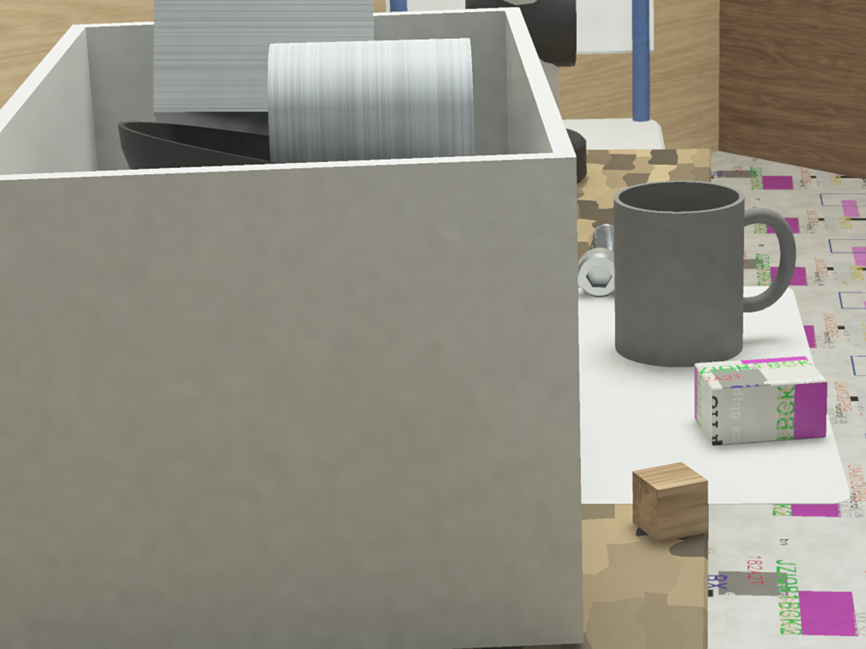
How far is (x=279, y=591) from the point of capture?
90.4 cm

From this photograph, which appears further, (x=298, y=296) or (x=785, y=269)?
(x=785, y=269)

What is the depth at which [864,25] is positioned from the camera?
464.3 cm

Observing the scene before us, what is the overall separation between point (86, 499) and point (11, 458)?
0.120 feet

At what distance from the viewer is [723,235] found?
1.242 m

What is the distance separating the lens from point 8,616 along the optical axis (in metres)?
0.905

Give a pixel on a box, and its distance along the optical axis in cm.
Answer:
(760, 400), 112.9 cm

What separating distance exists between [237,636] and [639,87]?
96.52 inches

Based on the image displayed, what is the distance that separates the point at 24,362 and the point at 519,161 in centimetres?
22.3

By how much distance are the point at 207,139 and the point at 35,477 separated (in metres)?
0.275

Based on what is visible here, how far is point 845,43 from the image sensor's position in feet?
15.405

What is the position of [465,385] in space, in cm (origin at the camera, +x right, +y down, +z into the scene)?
(1.4, 2.6, 87.6)

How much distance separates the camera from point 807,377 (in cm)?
113.5

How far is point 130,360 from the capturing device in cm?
87.0

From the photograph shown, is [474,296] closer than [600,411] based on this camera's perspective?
Yes

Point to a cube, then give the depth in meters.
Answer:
(670, 501), 1.011 meters

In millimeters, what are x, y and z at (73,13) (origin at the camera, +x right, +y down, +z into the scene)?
(-656, -567, 3781)

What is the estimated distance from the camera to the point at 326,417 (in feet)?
2.886

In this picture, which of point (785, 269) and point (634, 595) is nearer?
point (634, 595)
